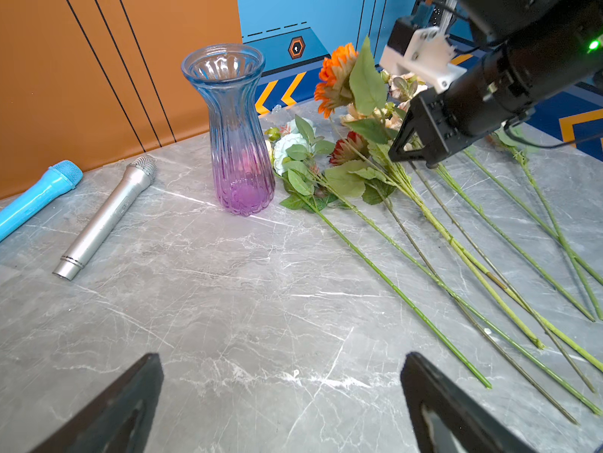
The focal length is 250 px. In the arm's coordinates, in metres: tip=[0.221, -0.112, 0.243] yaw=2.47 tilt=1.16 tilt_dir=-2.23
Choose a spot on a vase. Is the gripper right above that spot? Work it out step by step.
Vase: pixel (222, 70)
Going straight down, the gripper lands at: (288, 417)
Offset right in the picture ~ -0.081 m
Offset up in the picture ~ 0.334 m
Picture right, in the arm's axes = (cos(yaw), sin(yaw)) = (cos(2.47), sin(2.47)) = (-0.783, 0.622)
Picture up, in the arm's axes = (-sin(yaw), cos(yaw)) = (-0.622, -0.783)
Move = offset right * picture right + offset up * picture up = -0.081 * (-0.783, 0.622) + 0.334 * (-0.622, -0.783) = (-0.144, -0.312) m
Goal = tip + move = (0.221, -0.112) + (-0.144, -0.312) = (0.077, -0.424) m
Distance to move = sqrt((-0.144)**2 + (-0.312)**2) = 0.344 m
Lined up (within 0.02 m)? 0.344 >= 0.02, so no
